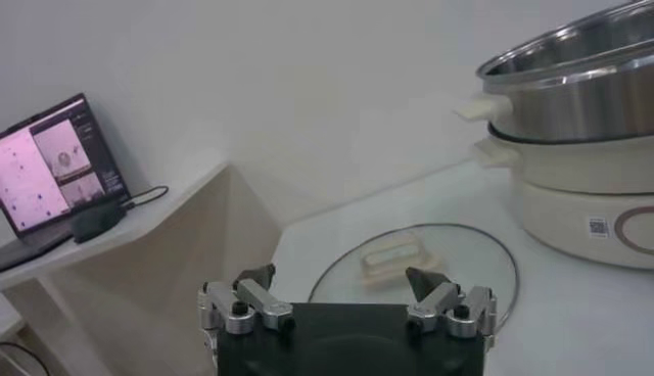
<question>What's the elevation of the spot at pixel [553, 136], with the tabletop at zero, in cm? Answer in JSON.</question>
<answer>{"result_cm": 15.7}</answer>
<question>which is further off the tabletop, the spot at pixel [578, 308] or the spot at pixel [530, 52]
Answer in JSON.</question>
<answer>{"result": "spot at pixel [530, 52]"}</answer>
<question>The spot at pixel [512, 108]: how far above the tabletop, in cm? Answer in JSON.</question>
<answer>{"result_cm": 18.7}</answer>
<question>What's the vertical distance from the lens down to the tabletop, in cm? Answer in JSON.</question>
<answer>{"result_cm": 31.0}</answer>
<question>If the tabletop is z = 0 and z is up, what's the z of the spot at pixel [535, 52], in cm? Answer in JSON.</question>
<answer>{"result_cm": 19.6}</answer>
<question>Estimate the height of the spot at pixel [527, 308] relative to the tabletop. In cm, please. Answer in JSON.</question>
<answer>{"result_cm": 0.0}</answer>
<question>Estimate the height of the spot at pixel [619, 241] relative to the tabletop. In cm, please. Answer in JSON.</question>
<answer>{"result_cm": 4.3}</answer>
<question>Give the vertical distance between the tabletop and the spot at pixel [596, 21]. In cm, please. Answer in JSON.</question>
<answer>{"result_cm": 20.4}</answer>
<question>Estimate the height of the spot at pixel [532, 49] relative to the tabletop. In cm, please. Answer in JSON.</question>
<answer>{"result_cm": 20.1}</answer>
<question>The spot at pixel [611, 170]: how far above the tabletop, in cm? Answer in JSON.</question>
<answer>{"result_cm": 12.2}</answer>
